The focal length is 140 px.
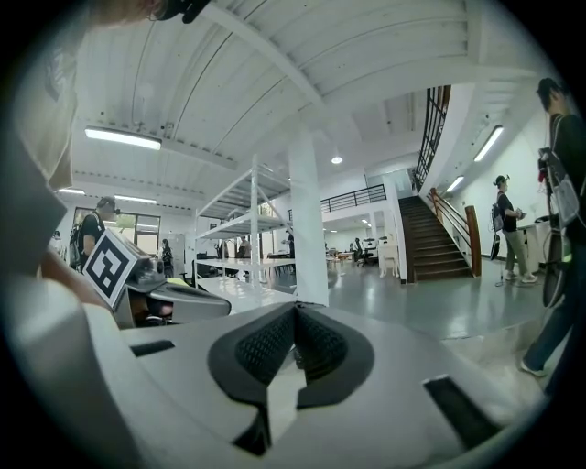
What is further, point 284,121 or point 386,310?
point 284,121

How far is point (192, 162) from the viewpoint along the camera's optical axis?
2154 mm

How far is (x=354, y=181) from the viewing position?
6681 millimetres

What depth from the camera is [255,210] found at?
1.09m

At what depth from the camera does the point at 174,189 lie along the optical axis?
290.1 cm

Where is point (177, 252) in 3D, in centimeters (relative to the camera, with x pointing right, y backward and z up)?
(-401.7, -387.3, -75.0)

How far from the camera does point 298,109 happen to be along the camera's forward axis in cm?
144.2

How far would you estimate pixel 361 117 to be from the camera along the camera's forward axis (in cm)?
373.4

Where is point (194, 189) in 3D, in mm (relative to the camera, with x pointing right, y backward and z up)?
(-2689, -3172, 1122)

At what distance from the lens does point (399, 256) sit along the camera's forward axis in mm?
2414

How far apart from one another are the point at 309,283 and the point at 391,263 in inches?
114.17

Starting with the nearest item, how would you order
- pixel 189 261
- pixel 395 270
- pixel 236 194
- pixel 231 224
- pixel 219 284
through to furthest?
pixel 231 224, pixel 236 194, pixel 219 284, pixel 395 270, pixel 189 261

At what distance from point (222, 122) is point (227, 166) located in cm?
90.8

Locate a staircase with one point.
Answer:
[431, 239]

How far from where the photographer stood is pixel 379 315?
1310mm

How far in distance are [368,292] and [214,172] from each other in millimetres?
3858

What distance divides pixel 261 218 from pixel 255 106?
1.45m

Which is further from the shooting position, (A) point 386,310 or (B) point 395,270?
(B) point 395,270
